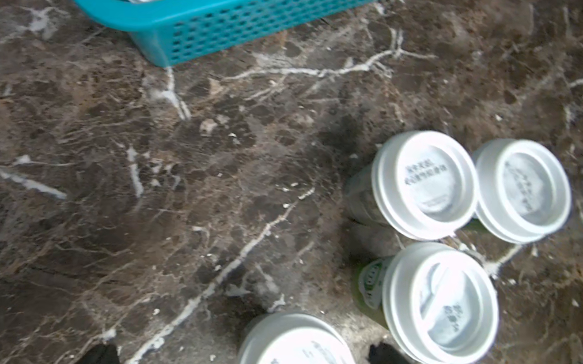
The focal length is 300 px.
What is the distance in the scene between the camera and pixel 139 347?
200mm

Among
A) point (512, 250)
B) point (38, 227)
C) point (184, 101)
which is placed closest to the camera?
point (38, 227)

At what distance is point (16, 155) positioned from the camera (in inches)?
7.66

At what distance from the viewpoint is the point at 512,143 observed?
24.4cm

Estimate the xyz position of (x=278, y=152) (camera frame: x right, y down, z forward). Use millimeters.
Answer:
(-14, -25, 267)

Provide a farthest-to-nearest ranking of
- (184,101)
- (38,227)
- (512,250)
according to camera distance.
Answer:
(512,250) → (184,101) → (38,227)

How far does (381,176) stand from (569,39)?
14.76 inches

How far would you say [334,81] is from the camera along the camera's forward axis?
0.301 metres

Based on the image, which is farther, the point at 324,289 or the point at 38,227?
the point at 324,289

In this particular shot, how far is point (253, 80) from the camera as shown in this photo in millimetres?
273

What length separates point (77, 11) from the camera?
0.231 m

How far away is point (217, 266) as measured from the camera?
230mm

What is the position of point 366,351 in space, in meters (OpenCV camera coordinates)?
(0.060, 0.132, 0.258)

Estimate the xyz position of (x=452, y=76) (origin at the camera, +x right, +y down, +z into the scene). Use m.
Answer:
(0.166, -0.105, 0.351)

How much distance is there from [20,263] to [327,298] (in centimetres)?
23.6

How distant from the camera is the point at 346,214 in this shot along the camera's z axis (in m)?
0.277

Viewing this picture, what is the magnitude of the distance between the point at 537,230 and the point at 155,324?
0.906 feet

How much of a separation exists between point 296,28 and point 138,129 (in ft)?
0.583

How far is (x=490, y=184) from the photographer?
0.234m

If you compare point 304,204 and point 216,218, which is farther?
point 304,204

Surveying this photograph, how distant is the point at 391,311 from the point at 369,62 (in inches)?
8.89

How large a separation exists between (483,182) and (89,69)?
1.033 ft
